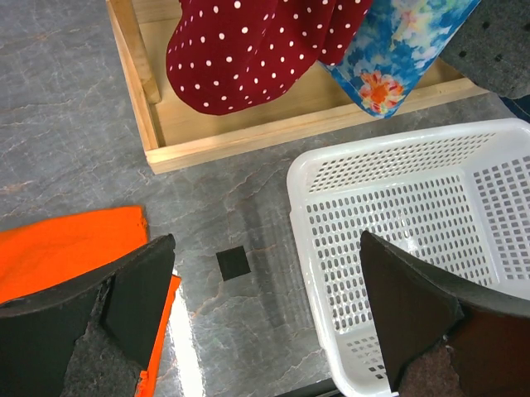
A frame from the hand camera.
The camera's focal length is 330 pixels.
**Question:** right or left: where does the dark grey dotted garment at (489,50) have to go to get to the blue floral garment at (402,36)?
**Answer:** left

**Question:** Would moving the gripper ahead by 7 in leave its fingertips short of the dark grey dotted garment at (489,50)?
**Answer:** no

**Question:** i'm wondering: would 7.3 in forward take the fingertips past the blue floral garment at (402,36)?
**Answer:** yes

